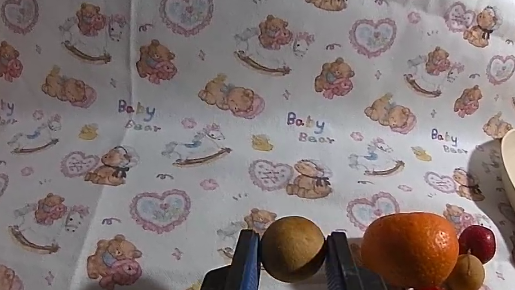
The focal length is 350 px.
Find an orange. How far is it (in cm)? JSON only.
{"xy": [413, 249], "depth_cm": 14.7}
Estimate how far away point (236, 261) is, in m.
0.102
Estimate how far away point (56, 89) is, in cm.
22.5
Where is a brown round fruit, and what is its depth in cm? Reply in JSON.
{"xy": [291, 247], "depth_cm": 11.1}
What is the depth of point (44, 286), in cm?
13.5
